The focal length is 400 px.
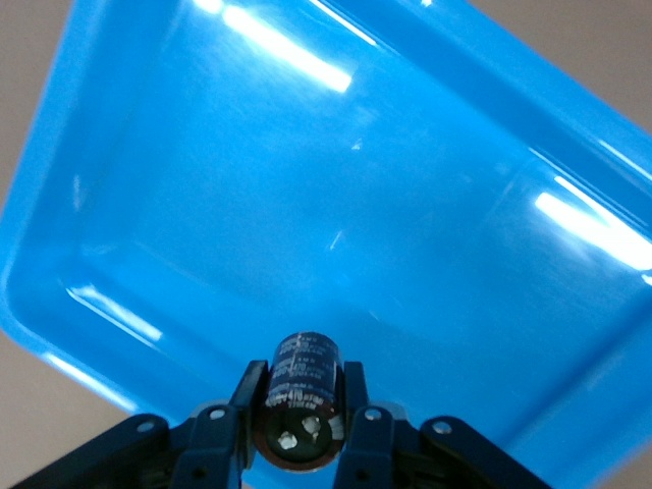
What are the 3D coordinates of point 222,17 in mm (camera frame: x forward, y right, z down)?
(185, -50, -109)

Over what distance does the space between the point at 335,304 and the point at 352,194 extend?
63mm

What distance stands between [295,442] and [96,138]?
0.18 meters

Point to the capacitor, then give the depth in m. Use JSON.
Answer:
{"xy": [303, 380], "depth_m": 0.139}

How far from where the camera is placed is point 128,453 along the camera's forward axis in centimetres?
9.9

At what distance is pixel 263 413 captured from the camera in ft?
0.44

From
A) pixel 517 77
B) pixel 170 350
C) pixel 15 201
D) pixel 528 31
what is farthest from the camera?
pixel 170 350

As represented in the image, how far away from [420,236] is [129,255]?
0.17 m

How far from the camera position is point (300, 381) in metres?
0.14

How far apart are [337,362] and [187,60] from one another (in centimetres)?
16.0

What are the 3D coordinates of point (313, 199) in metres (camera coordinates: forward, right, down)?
(0.207, -0.008, -0.026)

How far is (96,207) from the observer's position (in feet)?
0.73

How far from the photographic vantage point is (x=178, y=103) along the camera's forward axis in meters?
0.20

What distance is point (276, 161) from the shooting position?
203 mm

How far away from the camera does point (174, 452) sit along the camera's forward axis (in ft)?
0.35

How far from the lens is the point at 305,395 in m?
0.13

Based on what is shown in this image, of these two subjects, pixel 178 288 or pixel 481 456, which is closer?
pixel 481 456

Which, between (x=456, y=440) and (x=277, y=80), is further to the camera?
(x=277, y=80)
